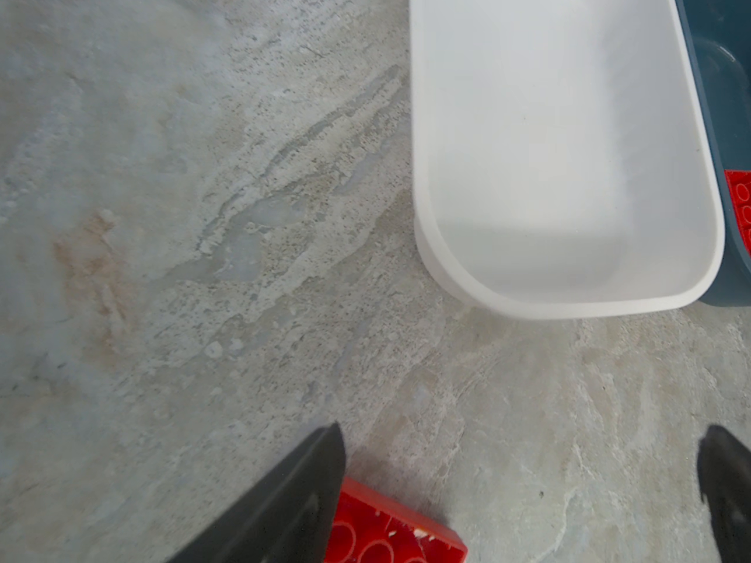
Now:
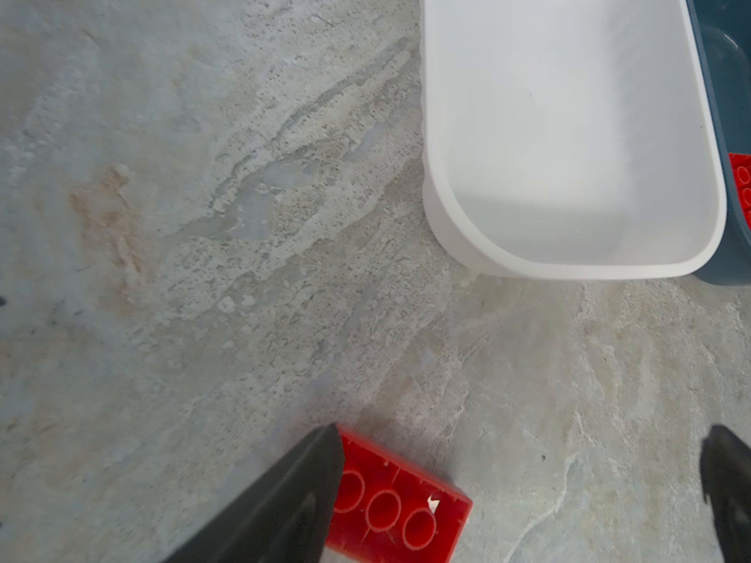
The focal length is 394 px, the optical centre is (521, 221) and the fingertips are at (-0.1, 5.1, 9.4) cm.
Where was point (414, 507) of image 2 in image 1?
[408, 557]
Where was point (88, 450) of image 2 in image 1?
[71, 508]
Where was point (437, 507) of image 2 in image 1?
[431, 556]
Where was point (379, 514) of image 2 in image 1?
out of view
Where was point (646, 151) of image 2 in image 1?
[643, 172]
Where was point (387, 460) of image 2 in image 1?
[379, 509]
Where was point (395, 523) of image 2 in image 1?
out of view
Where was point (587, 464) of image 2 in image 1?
[587, 499]
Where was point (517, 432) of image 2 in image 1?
[514, 468]
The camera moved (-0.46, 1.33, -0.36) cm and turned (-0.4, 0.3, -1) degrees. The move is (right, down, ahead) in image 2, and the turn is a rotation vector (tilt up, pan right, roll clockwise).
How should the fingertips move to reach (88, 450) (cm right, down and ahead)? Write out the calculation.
Same point in image 1: (71, 508)
Lens distortion: small
With the camera's turn undone = (71, 508) rotated by (0.4, -0.3, 1) degrees = (64, 498)
Disparity in y = 498 - 450 = 48 px
Pixels from centre = 498 - 221 = 277 px
Depth = (focal length * move down - pixels from centre * move ahead) / disparity = (394 * 1.33 - 277 * (-0.36)) / 48 = (524.02 - (-99.72)) / 48 = 623.74 / 48 = 13.0 cm
Right of the camera ≈ -14.4 cm
Down from the camera ≈ 7.1 cm
From the fingertips = (right, down, depth) - fingertips = (-14.4, 7.1, 13.0) - (-0.1, 5.1, 9.4) = (-14.3, 2.0, 3.6) cm
If I closed now, would that point be between the fingertips? no
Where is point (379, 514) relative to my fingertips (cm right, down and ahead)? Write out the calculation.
Same point in image 1: out of view, so can't triangulate
Depth by eye ≈ 15.2 cm
Right of the camera ≈ -5.5 cm
Down from the camera ≈ 10.6 cm
From the fingertips = (right, down, depth) - fingertips = (-5.5, 10.6, 15.2) - (-0.1, 5.1, 9.4) = (-5.4, 5.5, 5.8) cm
If I closed now, would that point be between the fingertips? no
